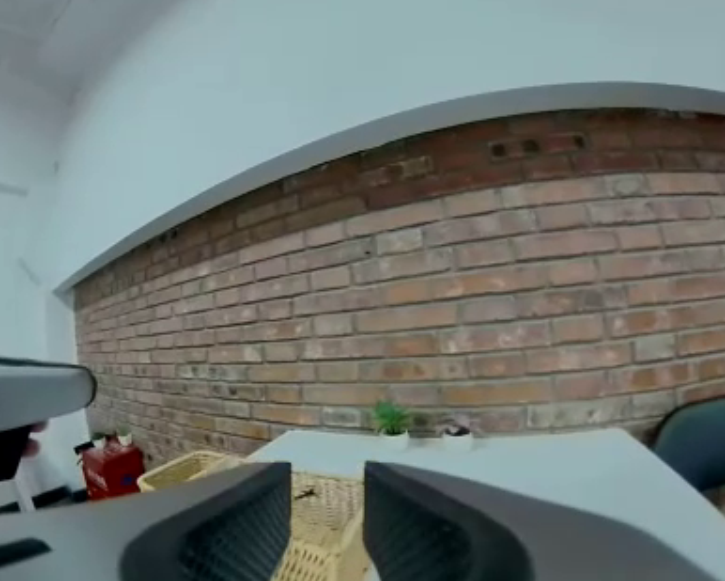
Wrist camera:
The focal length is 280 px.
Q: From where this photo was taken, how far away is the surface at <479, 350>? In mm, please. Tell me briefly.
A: The distance from the camera to the surface at <479, 350> is 573 mm.
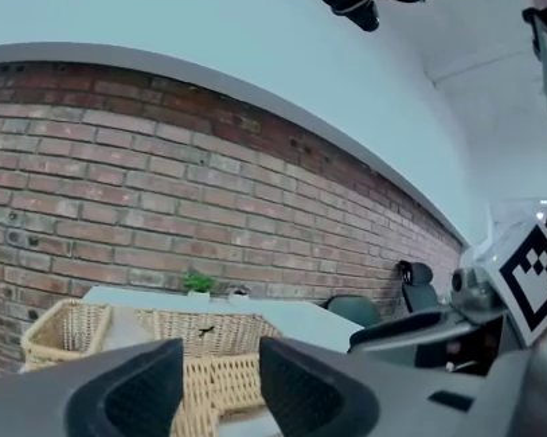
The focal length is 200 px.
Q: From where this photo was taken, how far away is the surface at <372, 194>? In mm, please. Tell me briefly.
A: The distance from the camera to the surface at <372, 194> is 1096 mm.
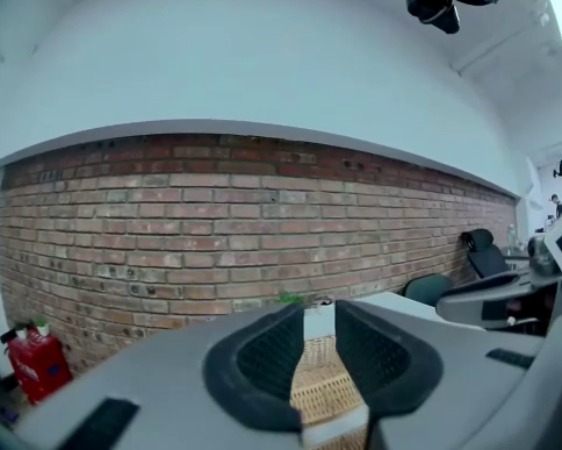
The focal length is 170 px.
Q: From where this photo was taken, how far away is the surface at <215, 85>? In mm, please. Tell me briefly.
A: The distance from the camera to the surface at <215, 85> is 526 mm.
